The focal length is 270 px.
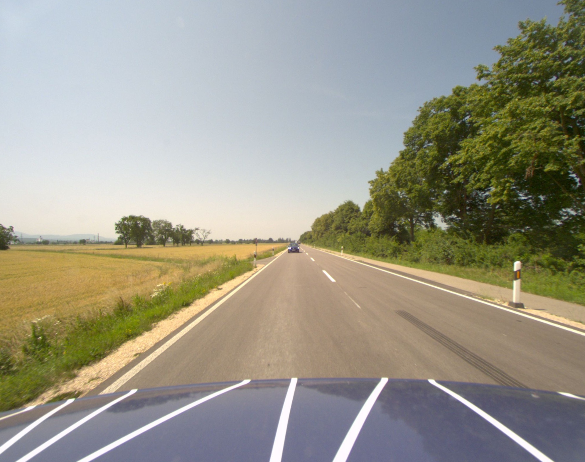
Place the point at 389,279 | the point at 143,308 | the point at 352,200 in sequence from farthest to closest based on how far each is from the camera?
the point at 352,200, the point at 389,279, the point at 143,308

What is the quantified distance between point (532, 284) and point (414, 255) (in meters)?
12.1

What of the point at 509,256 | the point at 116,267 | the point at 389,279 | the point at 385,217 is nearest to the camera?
the point at 389,279

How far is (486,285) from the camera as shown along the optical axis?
37.0ft

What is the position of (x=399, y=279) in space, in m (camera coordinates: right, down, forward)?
(4.77, 2.17, 11.68)

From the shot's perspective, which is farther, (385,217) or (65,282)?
(385,217)

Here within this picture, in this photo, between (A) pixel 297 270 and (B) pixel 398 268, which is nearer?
(A) pixel 297 270

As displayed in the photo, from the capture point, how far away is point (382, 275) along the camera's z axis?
13136 millimetres

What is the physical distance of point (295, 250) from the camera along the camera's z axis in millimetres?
39837

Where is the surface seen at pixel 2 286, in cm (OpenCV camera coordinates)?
(-1653, 316, 1527)

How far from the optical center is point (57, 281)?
16567mm

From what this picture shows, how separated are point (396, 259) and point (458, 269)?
397 inches

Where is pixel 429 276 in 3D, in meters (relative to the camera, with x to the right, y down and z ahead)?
(7.33, 2.43, 14.03)

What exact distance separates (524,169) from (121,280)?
75.0 ft

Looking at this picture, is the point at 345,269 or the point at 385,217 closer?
the point at 345,269

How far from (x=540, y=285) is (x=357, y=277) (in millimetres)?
6771

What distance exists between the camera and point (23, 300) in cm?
1127

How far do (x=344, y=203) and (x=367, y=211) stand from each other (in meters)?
21.0

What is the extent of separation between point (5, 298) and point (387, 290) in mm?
16330

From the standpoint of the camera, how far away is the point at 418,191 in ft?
71.8

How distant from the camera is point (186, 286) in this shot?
11.0 meters

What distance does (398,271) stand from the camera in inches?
649

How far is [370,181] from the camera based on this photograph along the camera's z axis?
35.8 metres
